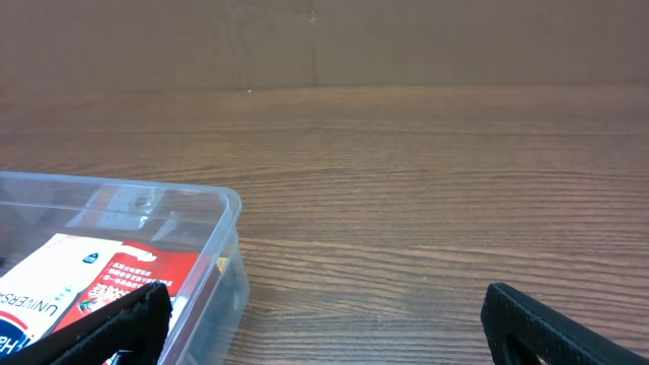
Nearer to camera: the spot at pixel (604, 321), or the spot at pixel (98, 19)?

The spot at pixel (604, 321)

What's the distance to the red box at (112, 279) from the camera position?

24.1 centimeters

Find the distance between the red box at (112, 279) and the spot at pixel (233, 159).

23.0 centimeters

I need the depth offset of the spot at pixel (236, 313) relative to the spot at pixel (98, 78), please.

-39.9 centimeters

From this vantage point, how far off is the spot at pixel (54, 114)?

61.2 centimeters

